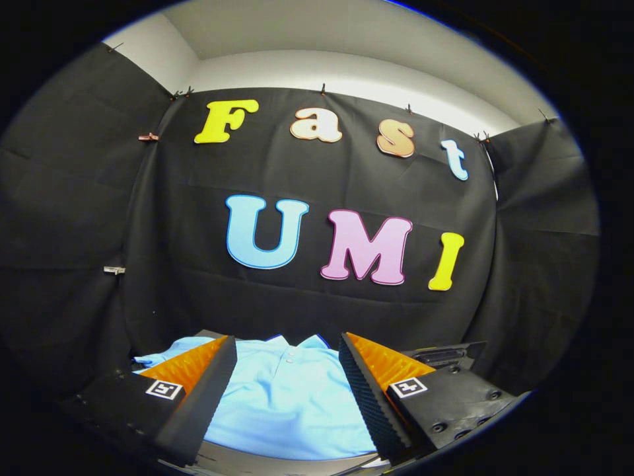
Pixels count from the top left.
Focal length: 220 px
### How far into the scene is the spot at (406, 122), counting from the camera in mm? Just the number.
892

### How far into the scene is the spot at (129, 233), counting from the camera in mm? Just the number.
664

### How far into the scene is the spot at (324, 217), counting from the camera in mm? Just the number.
834

